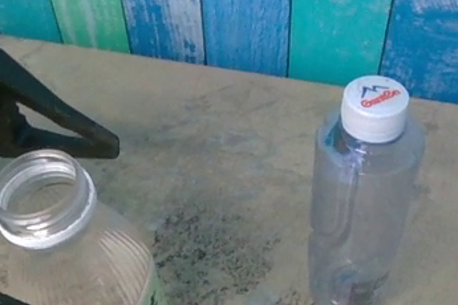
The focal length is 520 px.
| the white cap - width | 3 cm |
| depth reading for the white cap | 25 cm |
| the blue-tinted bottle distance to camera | 27 cm |
